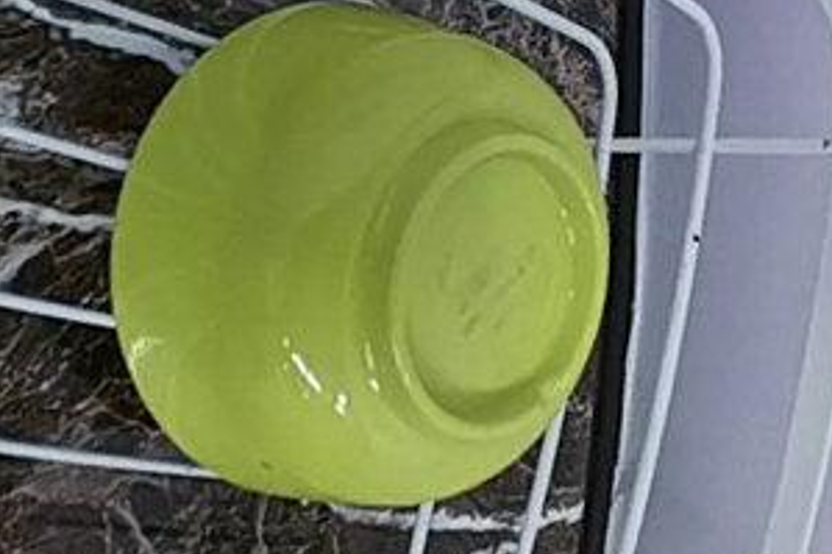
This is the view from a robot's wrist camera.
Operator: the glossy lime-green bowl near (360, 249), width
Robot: 9.9 centimeters.
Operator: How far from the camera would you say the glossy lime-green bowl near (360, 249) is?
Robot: 15.9 centimeters.
